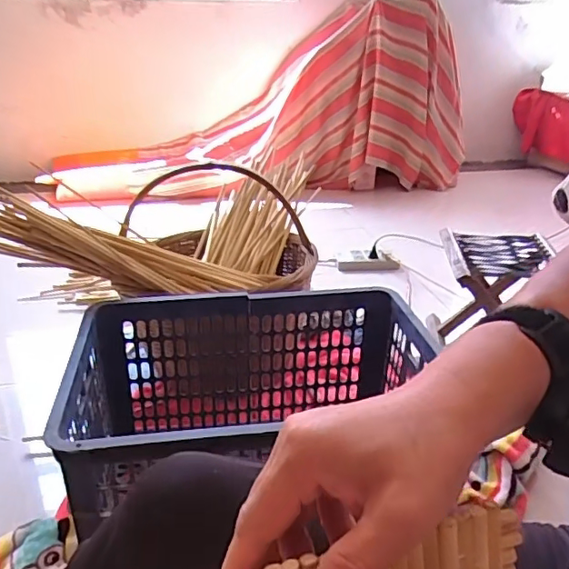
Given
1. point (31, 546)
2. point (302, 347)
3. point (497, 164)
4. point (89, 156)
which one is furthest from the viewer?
point (497, 164)

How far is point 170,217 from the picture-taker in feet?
7.234

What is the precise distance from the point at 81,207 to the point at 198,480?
1.941m

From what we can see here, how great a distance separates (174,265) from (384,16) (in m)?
1.481

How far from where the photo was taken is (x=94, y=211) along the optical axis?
2160 millimetres

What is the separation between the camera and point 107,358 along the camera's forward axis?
34.48 inches

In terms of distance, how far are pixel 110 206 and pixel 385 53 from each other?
3.896 feet

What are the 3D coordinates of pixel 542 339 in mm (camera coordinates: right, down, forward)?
(140, 30, 295)

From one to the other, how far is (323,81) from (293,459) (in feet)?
7.389

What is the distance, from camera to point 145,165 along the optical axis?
80.87 inches

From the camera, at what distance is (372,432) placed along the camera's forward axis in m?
0.237

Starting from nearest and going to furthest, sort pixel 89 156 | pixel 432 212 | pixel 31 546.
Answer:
pixel 31 546 → pixel 89 156 → pixel 432 212

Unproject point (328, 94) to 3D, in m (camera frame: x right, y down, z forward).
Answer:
(0.185, -0.797, 2.272)

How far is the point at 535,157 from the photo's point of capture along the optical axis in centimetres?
258.3

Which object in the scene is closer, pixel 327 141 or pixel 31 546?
pixel 31 546

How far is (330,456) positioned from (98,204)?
6.798 ft

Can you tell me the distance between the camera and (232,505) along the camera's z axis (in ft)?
1.165

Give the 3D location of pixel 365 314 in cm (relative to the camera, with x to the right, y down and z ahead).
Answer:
(13.7, 5.1, 91.6)

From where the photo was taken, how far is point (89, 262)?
0.895 meters

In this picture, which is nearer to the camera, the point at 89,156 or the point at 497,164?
the point at 89,156

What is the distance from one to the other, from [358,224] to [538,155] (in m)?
1.157

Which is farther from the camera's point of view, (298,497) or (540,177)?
(540,177)

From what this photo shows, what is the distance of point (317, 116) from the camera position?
226.8cm
